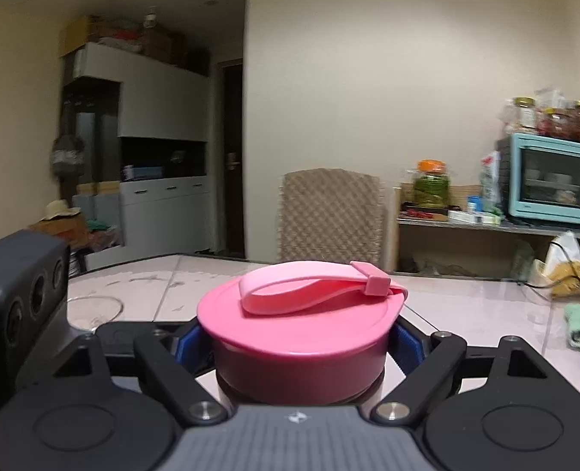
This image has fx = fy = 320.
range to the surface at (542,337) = 313 mm
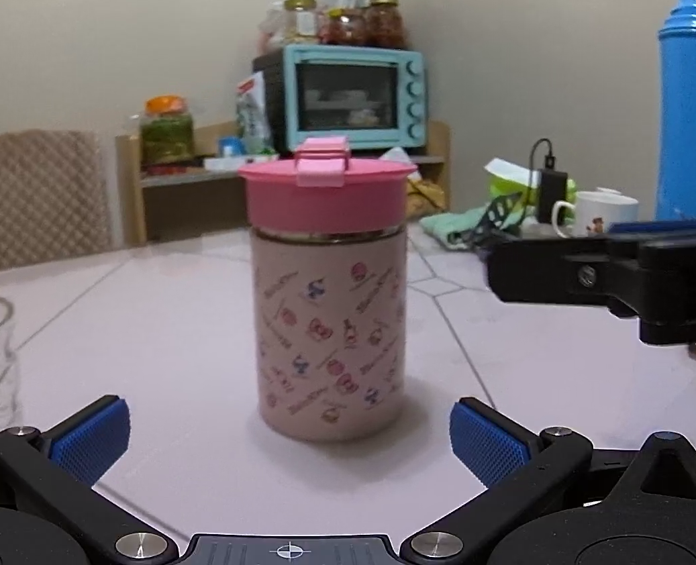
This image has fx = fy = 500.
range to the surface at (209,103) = 1378 mm
